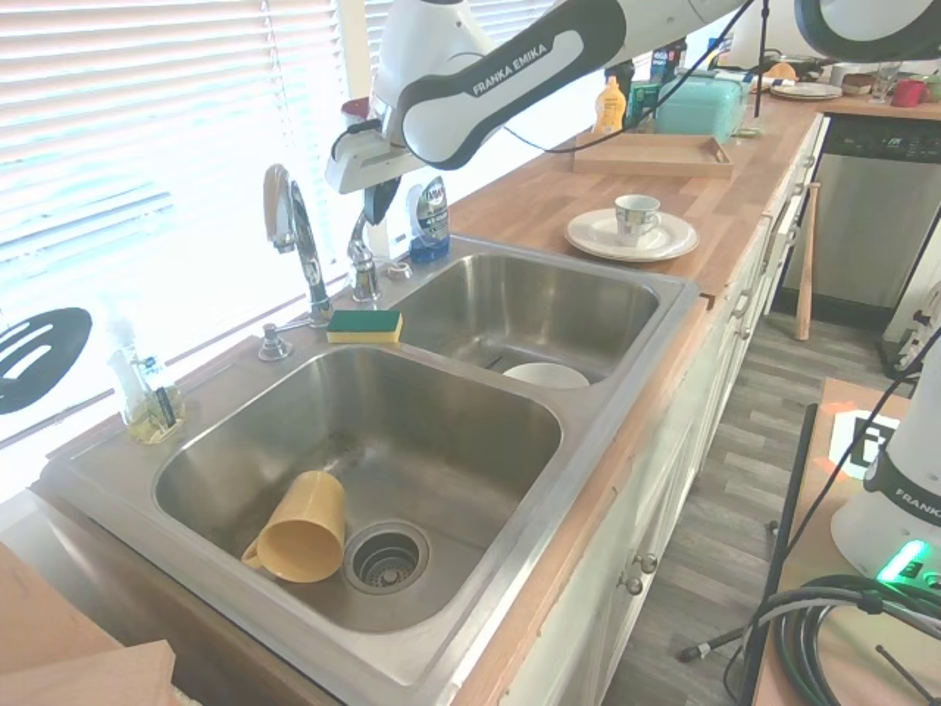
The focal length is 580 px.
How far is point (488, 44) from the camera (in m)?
0.65
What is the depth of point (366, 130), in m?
0.72
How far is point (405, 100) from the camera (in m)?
0.61
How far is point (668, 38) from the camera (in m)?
0.54
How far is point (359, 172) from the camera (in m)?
0.76
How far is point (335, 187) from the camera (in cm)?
75.2
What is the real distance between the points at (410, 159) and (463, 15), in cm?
21.8
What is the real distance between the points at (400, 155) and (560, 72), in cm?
31.1
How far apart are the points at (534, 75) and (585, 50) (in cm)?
5.1
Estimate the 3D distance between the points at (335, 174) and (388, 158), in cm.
8.1
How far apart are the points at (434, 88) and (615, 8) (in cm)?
18.5
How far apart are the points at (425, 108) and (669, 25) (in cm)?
24.0
